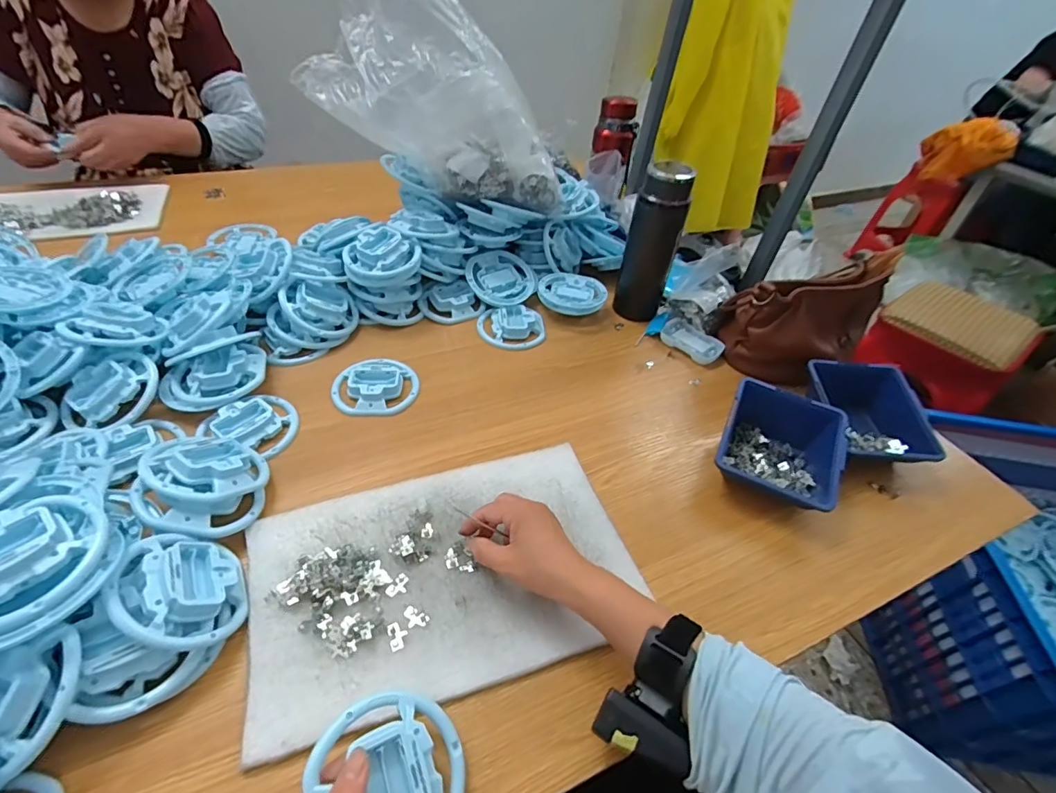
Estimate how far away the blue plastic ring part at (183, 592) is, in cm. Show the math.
Edge pixels: (100, 596), (248, 596)
Physical span ≈ 11.7 cm
Apparent span = 248 − 100 = 148 px
Focal length ≈ 490 px
Depth = focal length × physical span / apparent span = 490 × 11.7 / 148 = 38.7 cm
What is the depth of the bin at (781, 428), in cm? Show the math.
Edge pixels: (724, 427), (844, 468)
Physical span ≈ 14.2 cm
Apparent span = √((844 − 724)² + (468 − 427)²) = 127 px
Depth = focal length × physical span / apparent span = 490 × 14.2 / 127 = 54.8 cm
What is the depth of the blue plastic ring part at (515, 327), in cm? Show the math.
Edge pixels: (476, 327), (545, 327)
Physical span ≈ 10.2 cm
Apparent span = 545 − 476 = 69 px
Depth = focal length × physical span / apparent span = 490 × 10.2 / 69 = 72.4 cm
